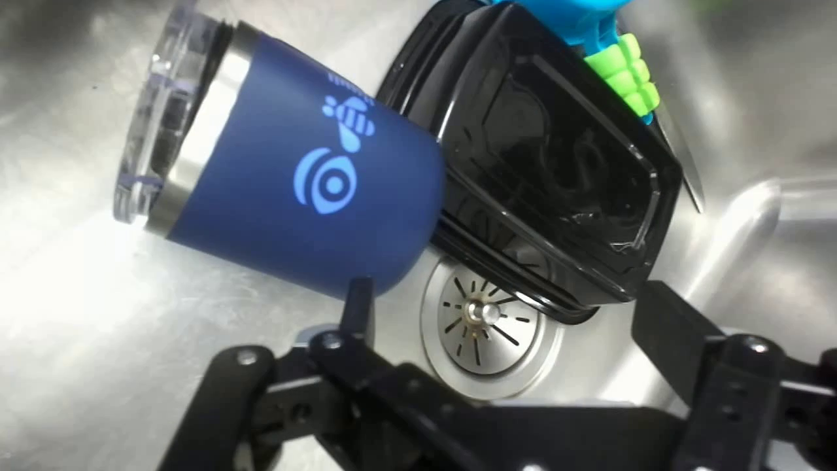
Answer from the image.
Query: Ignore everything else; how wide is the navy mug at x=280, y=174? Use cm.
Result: 8.0 cm.
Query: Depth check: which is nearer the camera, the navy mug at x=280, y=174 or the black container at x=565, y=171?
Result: The navy mug.
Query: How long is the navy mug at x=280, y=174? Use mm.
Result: 113 mm.
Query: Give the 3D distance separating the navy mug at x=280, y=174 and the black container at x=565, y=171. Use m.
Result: 0.177 m.
